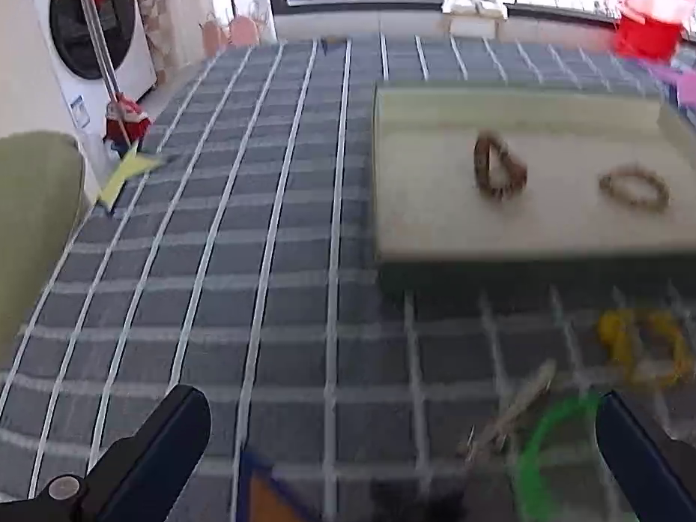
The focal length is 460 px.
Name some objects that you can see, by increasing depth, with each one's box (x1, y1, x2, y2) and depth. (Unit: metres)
- silver hair clip: [458, 360, 557, 466], 0.202 m
- yellow hair tie: [596, 309, 696, 388], 0.238 m
- brown beaded bracelet: [473, 131, 528, 200], 0.321 m
- brown beaded bracelet: [599, 165, 671, 213], 0.333 m

